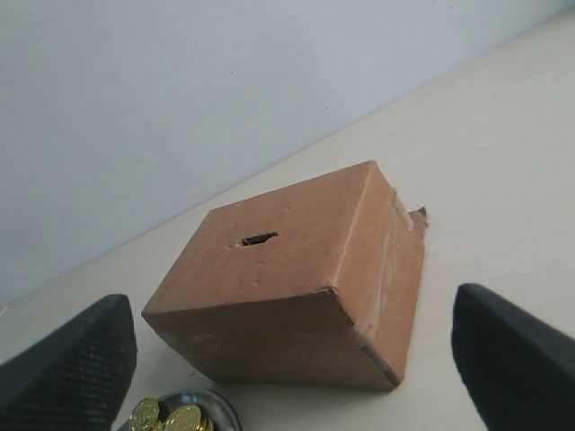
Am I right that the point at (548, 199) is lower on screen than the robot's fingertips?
No
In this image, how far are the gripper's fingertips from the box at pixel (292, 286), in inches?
Approximately 6.3 inches
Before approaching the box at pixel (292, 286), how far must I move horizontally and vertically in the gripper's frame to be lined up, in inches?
Right 0.2 inches, down 3.0 inches
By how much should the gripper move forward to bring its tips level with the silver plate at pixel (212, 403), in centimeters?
Approximately 19.7 centimeters
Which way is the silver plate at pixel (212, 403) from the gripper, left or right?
Left
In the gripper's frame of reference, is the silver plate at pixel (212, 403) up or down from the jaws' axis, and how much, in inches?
Down 8.9 inches
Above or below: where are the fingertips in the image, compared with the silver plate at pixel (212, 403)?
Above
